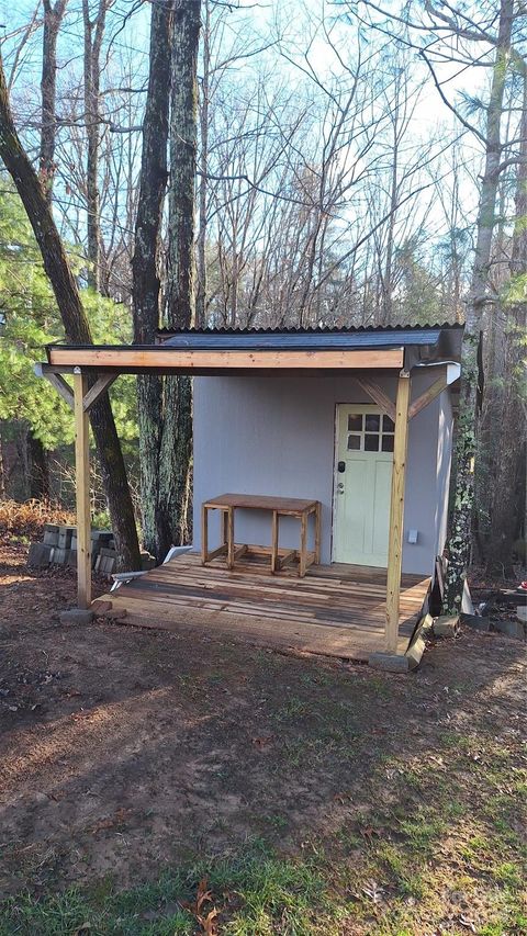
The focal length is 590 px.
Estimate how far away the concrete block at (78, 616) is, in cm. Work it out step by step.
Opposite edges: (59, 617), (94, 615)
Physical size ≈ 30.7 cm
Size in pixels = √((94 − 59)² + (617 − 615)²) = 35 px
Distance = focal length × physical size ÷ size in pixels = 590 × 30.7 ÷ 35 = 517.5 cm
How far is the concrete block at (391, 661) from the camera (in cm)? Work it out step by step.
Opposite edges: (368, 660), (409, 665)
Physical size ≈ 29.5 cm
Size in pixels = √((409 − 368)² + (665 − 660)²) = 41 px
Distance = focal length × physical size ÷ size in pixels = 590 × 29.5 ÷ 41 = 424.5 cm
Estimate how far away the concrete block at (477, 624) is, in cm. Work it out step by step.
Opposite edges: (460, 620), (490, 625)
Physical size ≈ 30.4 cm
Size in pixels = √((490 − 460)² + (625 − 620)²) = 30 px
Distance = focal length × physical size ÷ size in pixels = 590 × 30.4 ÷ 30 = 597.9 cm
